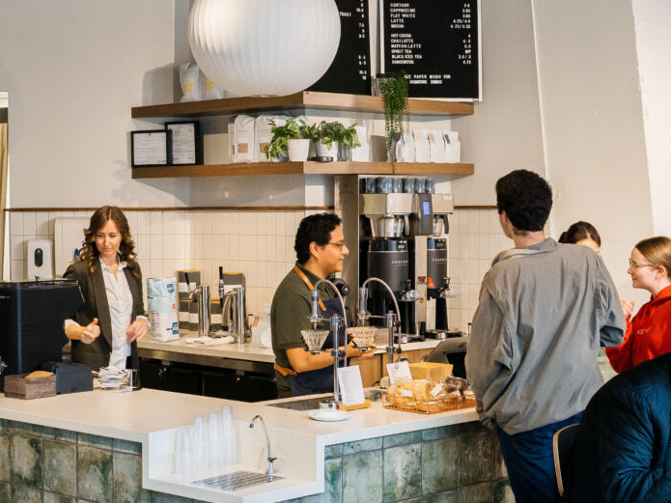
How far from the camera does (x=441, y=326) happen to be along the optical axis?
7.13 meters

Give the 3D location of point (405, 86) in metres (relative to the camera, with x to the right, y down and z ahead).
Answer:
(0.38, -0.89, 6.80)

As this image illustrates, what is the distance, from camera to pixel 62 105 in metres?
7.26

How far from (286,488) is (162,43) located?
396 cm

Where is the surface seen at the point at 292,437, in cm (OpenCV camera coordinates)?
(-14, 61, 411)

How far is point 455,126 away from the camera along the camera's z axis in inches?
289

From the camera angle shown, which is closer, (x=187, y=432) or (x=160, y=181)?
(x=187, y=432)

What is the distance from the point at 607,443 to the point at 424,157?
3.97 m

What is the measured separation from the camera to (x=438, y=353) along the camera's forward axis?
6157mm

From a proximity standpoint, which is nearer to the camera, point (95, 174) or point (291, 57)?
point (291, 57)

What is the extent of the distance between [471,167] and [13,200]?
107 inches

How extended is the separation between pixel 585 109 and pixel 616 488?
400 centimetres

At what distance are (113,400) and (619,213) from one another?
3.19 metres

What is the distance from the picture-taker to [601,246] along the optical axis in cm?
668

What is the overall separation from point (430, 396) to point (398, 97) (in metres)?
2.59

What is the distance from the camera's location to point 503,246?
7.05 m

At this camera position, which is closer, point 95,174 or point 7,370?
point 7,370

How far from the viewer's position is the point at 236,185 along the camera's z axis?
717cm

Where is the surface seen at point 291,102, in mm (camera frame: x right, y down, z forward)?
(-237, -789, 6631)

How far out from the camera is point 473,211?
7271mm

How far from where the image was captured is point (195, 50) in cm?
487
